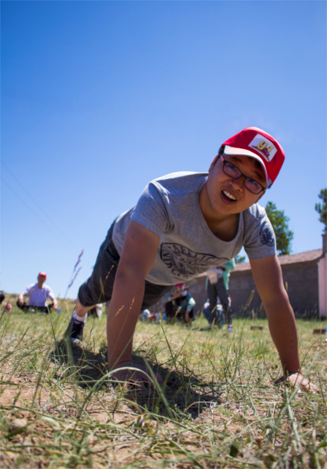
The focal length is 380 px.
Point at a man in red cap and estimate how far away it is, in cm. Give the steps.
Position in the image: (193, 247)
Edges: (72, 339), (283, 161)
Size in pixels = sqrt((283 - 72)^2 + (339 - 161)^2) = 276 px
True size ≈ 87.4 cm
Depth = focal length * true size / size in pixels = 380 * 87.4 / 276 = 120.3 cm
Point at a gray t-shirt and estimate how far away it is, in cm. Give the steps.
Position in the image: (190, 229)
Edges: (118, 216), (274, 247)
Size in pixels = sqrt((274 - 118)^2 + (247 - 216)^2) = 159 px
True size ≈ 53.4 cm
Depth = focal length * true size / size in pixels = 380 * 53.4 / 159 = 127.6 cm
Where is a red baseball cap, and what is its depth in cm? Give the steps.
Position in the image: (257, 150)
Edges: (233, 135), (282, 165)
Size in pixels = sqrt((282 - 233)^2 + (165 - 135)^2) = 57 px
True size ≈ 17.6 cm
Depth = focal length * true size / size in pixels = 380 * 17.6 / 57 = 117.3 cm
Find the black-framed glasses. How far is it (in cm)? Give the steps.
Position in the image: (238, 174)
Edges: (220, 157), (261, 192)
Size in pixels = sqrt((261 - 220)^2 + (192 - 157)^2) = 54 px
True size ≈ 16.0 cm
Depth = focal length * true size / size in pixels = 380 * 16.0 / 54 = 112.6 cm
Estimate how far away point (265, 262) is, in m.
1.256
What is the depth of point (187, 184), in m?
1.249
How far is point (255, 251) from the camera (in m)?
1.274
